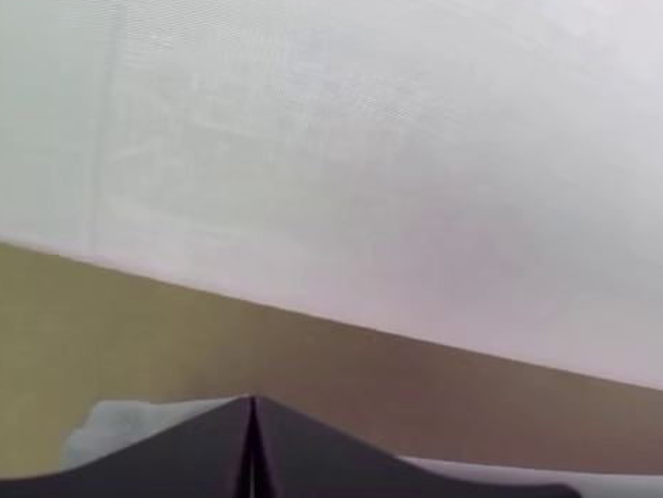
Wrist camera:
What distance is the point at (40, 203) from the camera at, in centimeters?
Approximately 25.8 centimeters.
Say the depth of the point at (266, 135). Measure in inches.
Approximately 9.9 inches.
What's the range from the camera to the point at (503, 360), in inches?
Approximately 13.2 inches.
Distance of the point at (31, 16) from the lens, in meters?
Approximately 0.190 meters.
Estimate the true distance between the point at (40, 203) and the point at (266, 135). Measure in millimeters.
Approximately 144 millimeters.
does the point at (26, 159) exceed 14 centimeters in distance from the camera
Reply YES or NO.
YES.
